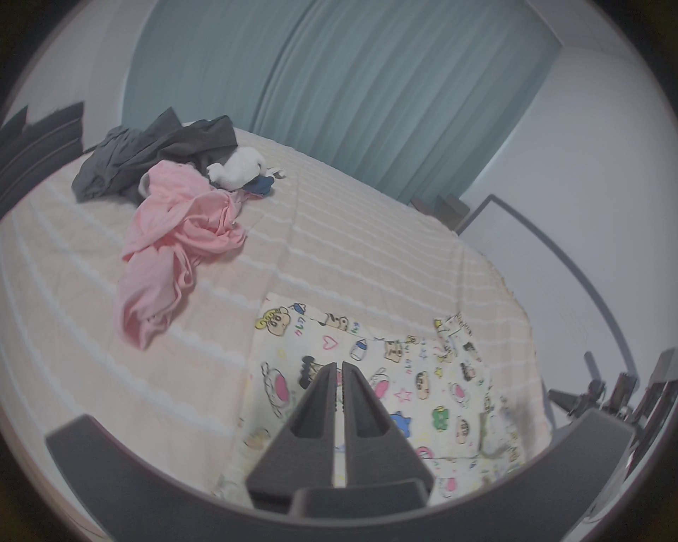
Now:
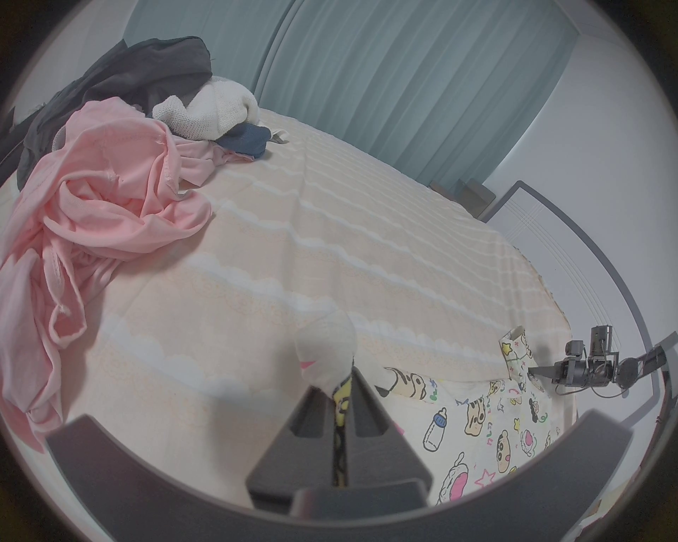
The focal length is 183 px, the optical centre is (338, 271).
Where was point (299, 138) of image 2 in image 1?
[294, 171]
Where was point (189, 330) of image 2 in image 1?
[242, 285]
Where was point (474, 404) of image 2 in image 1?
[390, 343]
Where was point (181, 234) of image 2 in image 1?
[235, 245]
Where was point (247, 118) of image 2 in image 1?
[260, 172]
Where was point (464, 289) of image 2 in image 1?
[407, 283]
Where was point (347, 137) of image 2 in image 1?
[336, 160]
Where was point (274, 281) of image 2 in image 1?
[278, 268]
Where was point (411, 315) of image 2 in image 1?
[353, 291]
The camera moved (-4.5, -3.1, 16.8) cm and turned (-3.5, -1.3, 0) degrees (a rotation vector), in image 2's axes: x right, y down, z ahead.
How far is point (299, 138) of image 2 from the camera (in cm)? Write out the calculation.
In image 1: (294, 171)
Lens distortion: too large to triangulate
Estimated depth ≈ 49.2 cm
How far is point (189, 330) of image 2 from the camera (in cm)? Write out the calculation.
In image 1: (242, 285)
Lens distortion: too large to triangulate
Estimated depth ≈ 9.4 cm
